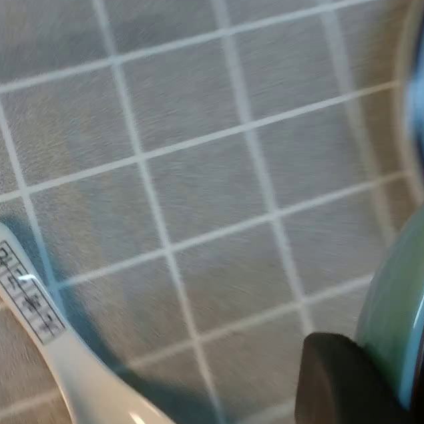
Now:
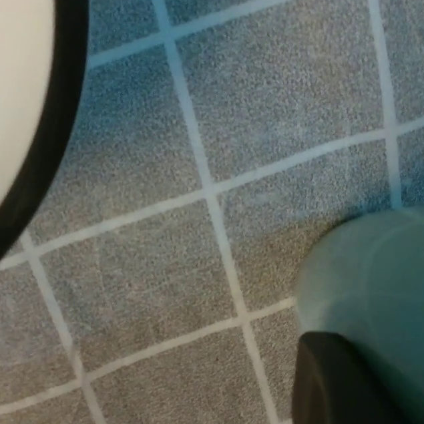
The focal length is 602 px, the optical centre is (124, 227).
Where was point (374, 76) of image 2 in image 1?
out of view
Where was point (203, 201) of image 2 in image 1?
out of view
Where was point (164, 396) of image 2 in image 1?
out of view
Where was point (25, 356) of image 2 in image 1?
out of view
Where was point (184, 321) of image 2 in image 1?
out of view
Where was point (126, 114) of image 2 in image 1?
out of view
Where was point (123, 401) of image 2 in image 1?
out of view
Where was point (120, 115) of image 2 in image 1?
out of view
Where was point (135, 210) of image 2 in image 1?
out of view
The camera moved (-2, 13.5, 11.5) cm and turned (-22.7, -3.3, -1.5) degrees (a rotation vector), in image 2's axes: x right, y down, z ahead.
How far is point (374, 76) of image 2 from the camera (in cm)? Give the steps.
Match in image 1: out of view, so can't triangulate
Depth by eye ≈ 15.0 cm
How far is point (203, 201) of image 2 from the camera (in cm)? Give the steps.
Match in image 1: out of view, so can't triangulate
Depth by eye ≈ 15.5 cm
